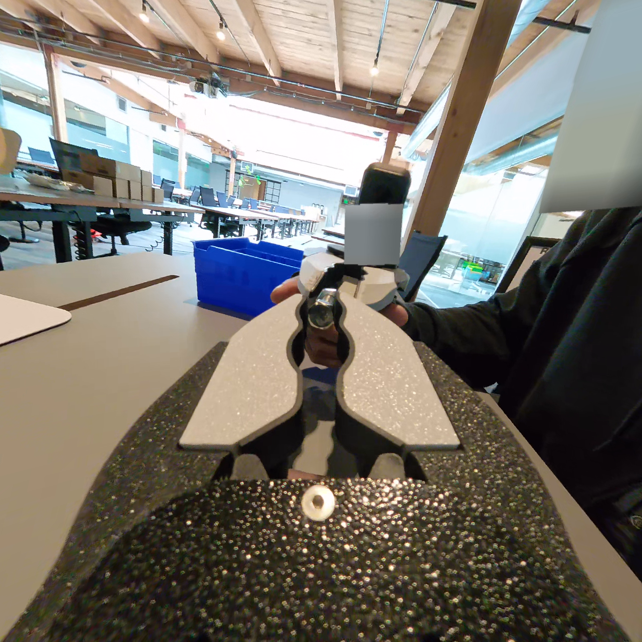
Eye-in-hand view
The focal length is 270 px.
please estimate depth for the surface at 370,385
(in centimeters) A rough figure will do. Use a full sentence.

The distance from the camera to the surface at 370,385 is 8 cm.

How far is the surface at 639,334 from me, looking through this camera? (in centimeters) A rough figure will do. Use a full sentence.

The surface at 639,334 appears at a camera distance of 23 cm.

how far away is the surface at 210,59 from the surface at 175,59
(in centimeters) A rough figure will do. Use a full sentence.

The 3D distance between the surface at 175,59 and the surface at 210,59 comes to 71 cm.

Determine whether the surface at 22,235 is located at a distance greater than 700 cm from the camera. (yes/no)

No

